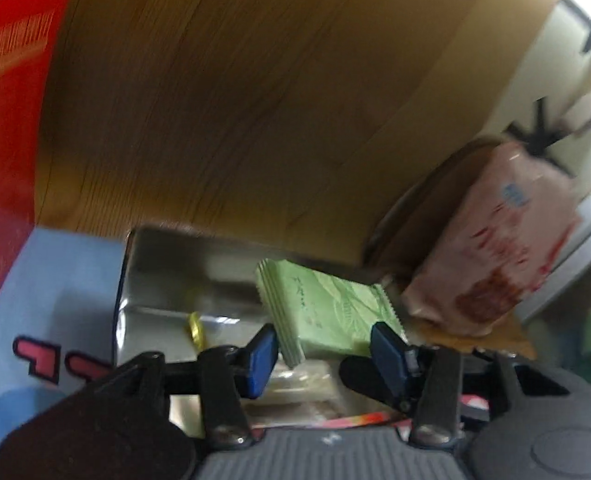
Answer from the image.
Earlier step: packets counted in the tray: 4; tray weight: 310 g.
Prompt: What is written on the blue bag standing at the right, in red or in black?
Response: The bag is pink, with red writing.

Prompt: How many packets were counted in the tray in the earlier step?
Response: 4 packets

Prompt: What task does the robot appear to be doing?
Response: It seems to be moving a small packet into or out of a metal tray.

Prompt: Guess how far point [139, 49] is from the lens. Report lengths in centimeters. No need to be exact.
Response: 19 centimeters.

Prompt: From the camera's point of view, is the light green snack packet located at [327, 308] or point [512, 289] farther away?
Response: Point [512, 289].

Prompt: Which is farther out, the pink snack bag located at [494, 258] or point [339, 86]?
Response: The pink snack bag located at [494, 258].

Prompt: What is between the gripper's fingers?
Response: The gripper is holding a small light green packet.

